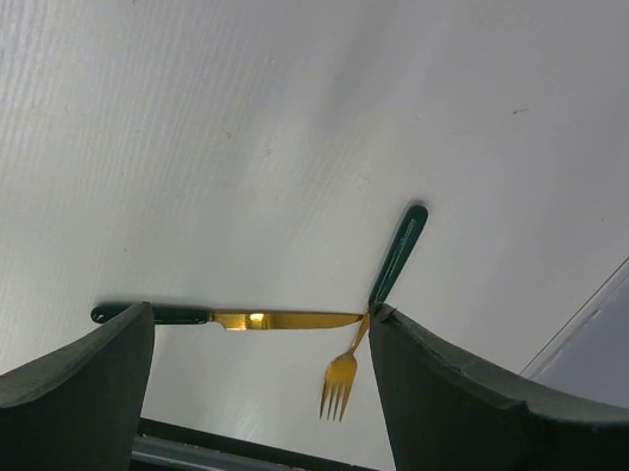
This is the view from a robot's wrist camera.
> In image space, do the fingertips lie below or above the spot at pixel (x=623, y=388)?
The fingertips appear above the spot at pixel (x=623, y=388) in the frame.
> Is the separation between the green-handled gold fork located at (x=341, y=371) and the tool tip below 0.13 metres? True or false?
false
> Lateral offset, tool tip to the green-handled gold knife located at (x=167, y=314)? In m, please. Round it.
Roughly 0.07 metres left.
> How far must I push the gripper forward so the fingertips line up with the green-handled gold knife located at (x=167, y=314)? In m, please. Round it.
0.10 metres in the pointing direction.
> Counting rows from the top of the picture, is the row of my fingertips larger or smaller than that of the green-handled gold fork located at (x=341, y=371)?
The row number is smaller for the fingertips.
